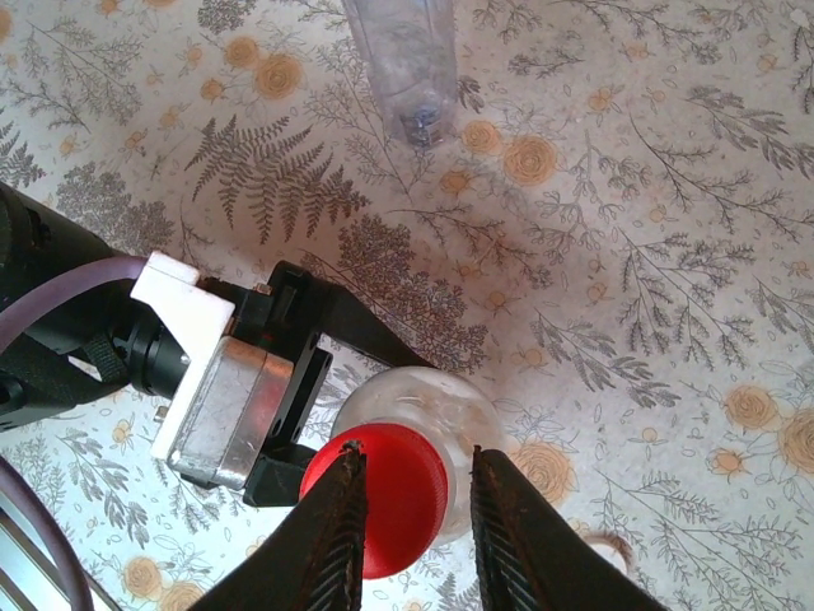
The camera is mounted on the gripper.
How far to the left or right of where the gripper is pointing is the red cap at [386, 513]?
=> 0.6 cm to the left
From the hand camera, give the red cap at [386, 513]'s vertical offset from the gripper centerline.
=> 0.7 cm down
